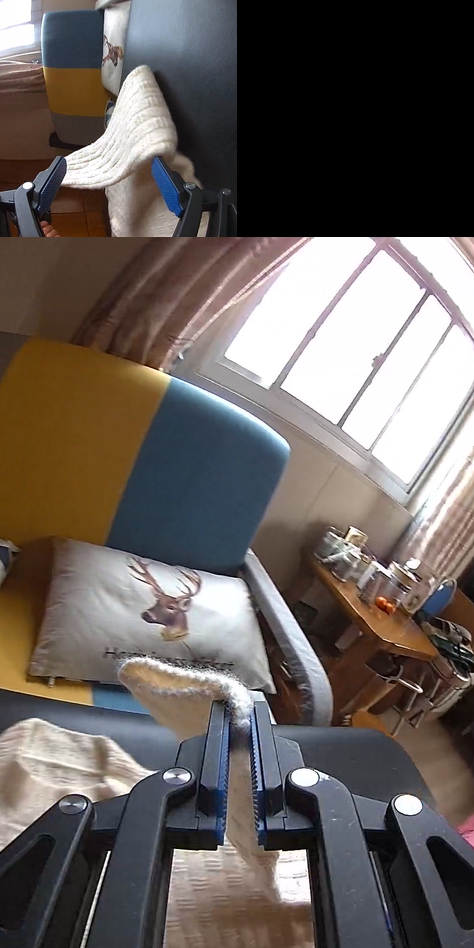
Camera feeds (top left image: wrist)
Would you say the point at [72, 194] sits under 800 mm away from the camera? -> No.
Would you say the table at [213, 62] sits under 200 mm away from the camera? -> Yes.
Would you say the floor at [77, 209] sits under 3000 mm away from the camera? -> Yes.
